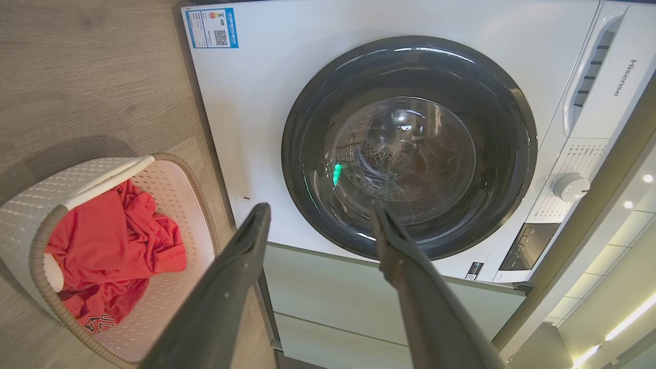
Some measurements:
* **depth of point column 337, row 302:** 0.877 m
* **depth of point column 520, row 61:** 0.374 m
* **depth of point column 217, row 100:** 0.566 m
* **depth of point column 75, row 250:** 0.332 m
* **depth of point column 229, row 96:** 0.551 m
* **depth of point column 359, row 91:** 0.456 m
